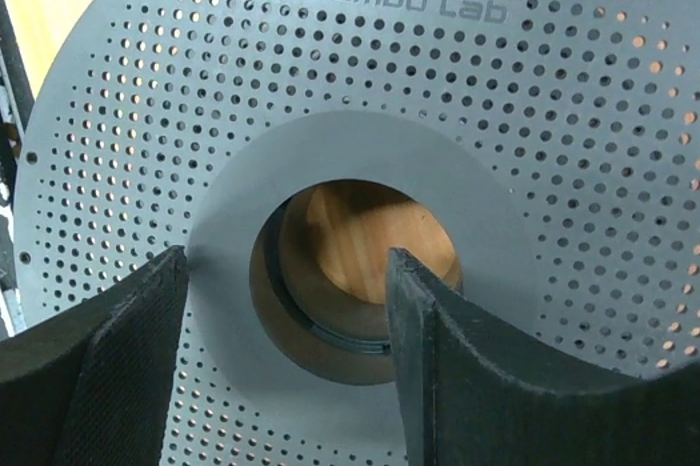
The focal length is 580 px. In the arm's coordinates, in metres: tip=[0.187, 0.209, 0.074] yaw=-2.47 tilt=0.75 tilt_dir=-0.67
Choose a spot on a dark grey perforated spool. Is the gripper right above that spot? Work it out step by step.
Dark grey perforated spool: pixel (604, 173)
Spot straight below the gripper: (332, 217)
Offset right in the picture ≈ 0.073 m
Offset up in the picture ≈ 0.025 m
Picture right, in the arm's axes = (cos(yaw), sin(yaw)) = (cos(-2.47), sin(-2.47)) = (-0.783, -0.622)
Picture up, in the arm's axes = (-sin(yaw), cos(yaw)) = (0.622, -0.783)
Move = offset right × picture right + offset up × picture up = 0.073 × (-0.783, -0.622) + 0.025 × (0.622, -0.783) = (-0.042, -0.065) m
Target = tip + move = (0.187, 0.209) + (-0.042, -0.065) = (0.145, 0.144) m
Distance to move = √((-0.042)² + (-0.065)²) = 0.077 m
Lined up (within 0.02 m)? 0.077 ≥ 0.02, so no
